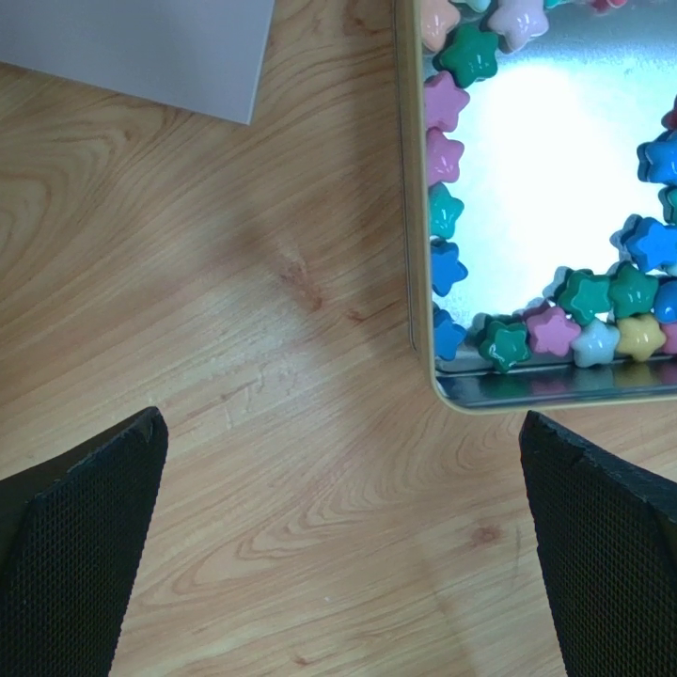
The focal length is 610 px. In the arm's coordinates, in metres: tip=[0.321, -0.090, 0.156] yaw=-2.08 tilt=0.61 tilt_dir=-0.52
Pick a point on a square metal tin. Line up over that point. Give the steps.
Square metal tin: pixel (638, 391)
Where the gripper would land: (342, 304)
Offset right in the image ≈ 0.126 m
Offset up in the image ≈ -0.027 m
Image right, in the arm's axes = (cos(yaw), sin(yaw)) = (cos(-2.08), sin(-2.08)) = (-0.487, -0.873)
Image up, in the arm's axes = (-sin(yaw), cos(yaw)) = (0.873, -0.487)
Move = offset right * image right + offset up * image up = 0.126 * (-0.487, -0.873) + (-0.027) * (0.873, -0.487) = (-0.085, -0.097) m
New position = tip + move = (0.321, -0.090) + (-0.085, -0.097) = (0.236, -0.187) m
Length of the move = sqrt((-0.085)^2 + (-0.097)^2) = 0.129 m
Already lined up (within 0.02 m)? 0.129 >= 0.02, so no
